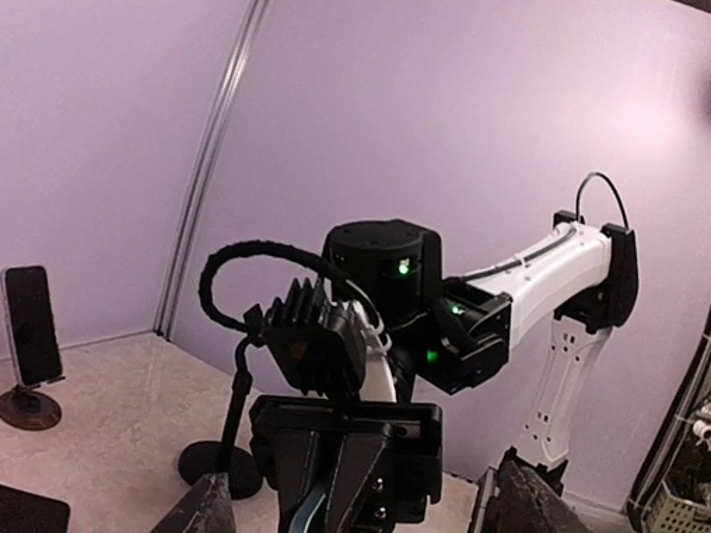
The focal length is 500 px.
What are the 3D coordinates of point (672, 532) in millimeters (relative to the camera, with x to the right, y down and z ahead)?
(545, 465, 647)

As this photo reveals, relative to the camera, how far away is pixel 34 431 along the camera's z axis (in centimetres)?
51.0

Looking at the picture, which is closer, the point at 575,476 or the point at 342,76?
the point at 575,476

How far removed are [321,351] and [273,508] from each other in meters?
0.455

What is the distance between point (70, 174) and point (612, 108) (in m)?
0.899

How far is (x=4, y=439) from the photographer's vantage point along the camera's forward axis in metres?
0.466

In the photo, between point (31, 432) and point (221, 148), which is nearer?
point (31, 432)

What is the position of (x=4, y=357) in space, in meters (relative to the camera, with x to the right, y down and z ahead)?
(-0.550, 0.147, 0.634)

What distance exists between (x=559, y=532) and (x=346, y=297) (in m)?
0.153

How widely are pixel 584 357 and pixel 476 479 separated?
441mm

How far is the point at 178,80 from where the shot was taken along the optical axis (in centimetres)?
84.1

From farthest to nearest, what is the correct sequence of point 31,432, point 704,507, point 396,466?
point 704,507 → point 31,432 → point 396,466

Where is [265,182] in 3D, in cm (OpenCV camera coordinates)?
(-17.8, -16.5, 95.5)

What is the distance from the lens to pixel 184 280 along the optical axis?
3.380ft

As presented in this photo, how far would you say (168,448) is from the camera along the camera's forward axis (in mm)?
603

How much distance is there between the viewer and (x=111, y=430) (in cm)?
59.0

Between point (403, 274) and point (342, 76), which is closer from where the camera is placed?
point (403, 274)

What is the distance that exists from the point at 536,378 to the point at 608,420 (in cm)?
15.4

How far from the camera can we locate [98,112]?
69.8cm

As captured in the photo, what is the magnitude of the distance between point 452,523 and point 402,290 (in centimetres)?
49.9

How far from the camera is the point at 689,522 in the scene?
63.6cm

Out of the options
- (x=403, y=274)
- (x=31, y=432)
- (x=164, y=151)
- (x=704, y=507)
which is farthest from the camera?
(x=164, y=151)

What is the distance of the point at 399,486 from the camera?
23.5 cm
